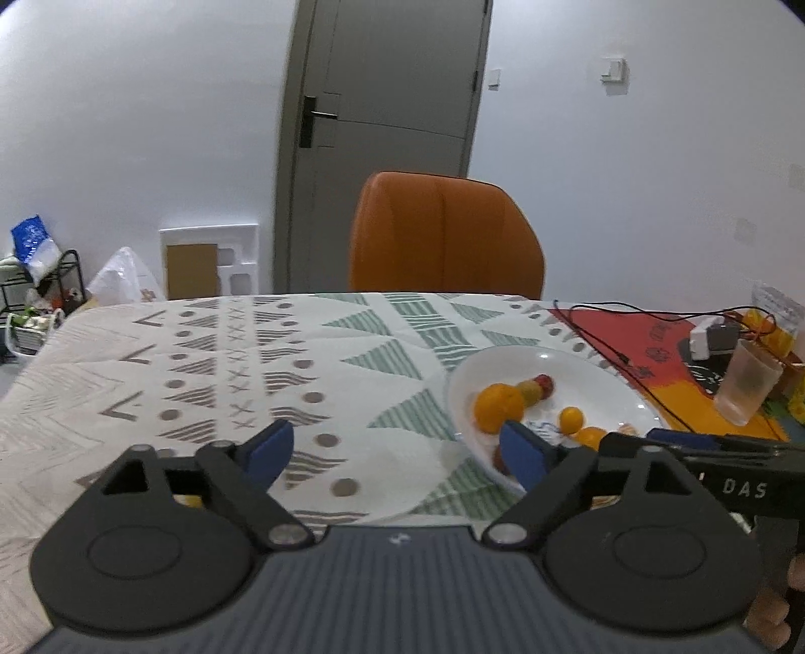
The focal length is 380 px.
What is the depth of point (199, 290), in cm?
151.4
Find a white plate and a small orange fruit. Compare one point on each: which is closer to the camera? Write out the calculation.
White plate: pixel (608, 403), depth ≈ 33.0 cm
Small orange fruit: pixel (498, 403), depth ≈ 29.1 cm
Compare the depths: 29.1 < 33.0
Answer: small orange fruit
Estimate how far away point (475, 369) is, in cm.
33.4
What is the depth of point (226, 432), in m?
0.258
